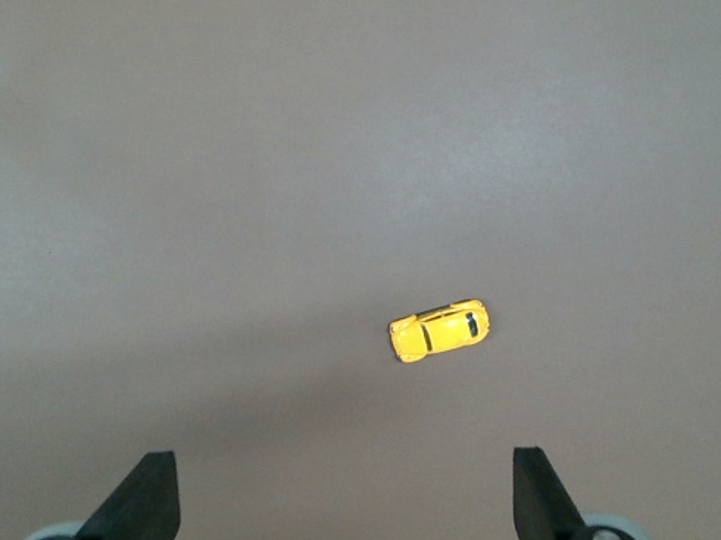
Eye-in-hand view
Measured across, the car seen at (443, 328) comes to 4.5 centimetres.
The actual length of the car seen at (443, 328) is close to 10.6 centimetres.
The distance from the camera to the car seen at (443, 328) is 60.4 centimetres.
